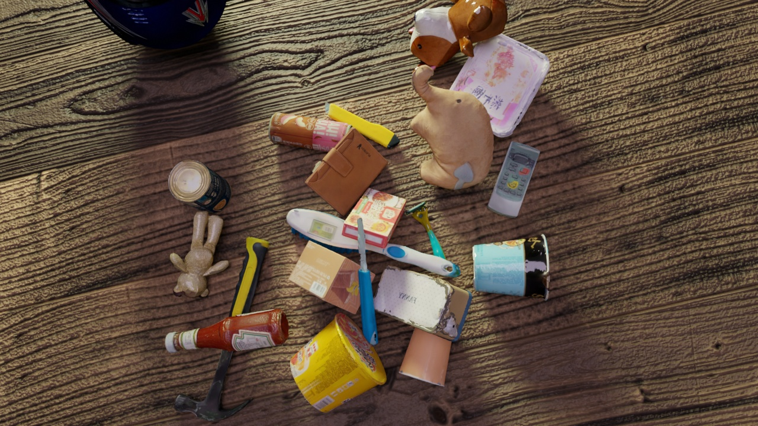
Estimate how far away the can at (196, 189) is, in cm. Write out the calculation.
Edges: (170, 171), (229, 200)
Real size parallel to the image plane ≈ 11.7 cm
Apparent size = sqrt((229 - 170)^2 + (200 - 171)^2) = 66 px
Focal length ≈ 540 px
Distance = focal length * real size / apparent size = 540 * 11.7 / 66 = 95.7 cm
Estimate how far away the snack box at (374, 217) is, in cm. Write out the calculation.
Edges: (383, 191), (365, 243)
Real size parallel to the image plane ≈ 9.2 cm
Apparent size = sqrt((383 - 365)^2 + (243 - 191)^2) = 55 px
Distance = focal length * real size / apparent size = 540 * 9.2 / 55 = 90.3 cm
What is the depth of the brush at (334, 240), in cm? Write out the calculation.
Edges: (289, 211), (456, 277)
Real size parallel to the image plane ≈ 30.9 cm
Apparent size = sqrt((456 - 289)^2 + (277 - 211)^2) = 180 px
Distance = focal length * real size / apparent size = 540 * 30.9 / 180 = 92.7 cm
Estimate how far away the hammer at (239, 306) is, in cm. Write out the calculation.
Edges: (267, 241), (191, 412)
Real size parallel to the image plane ≈ 33.2 cm
Apparent size = sqrt((267 - 191)^2 + (412 - 241)^2) = 187 px
Distance = focal length * real size / apparent size = 540 * 33.2 / 187 = 95.9 cm
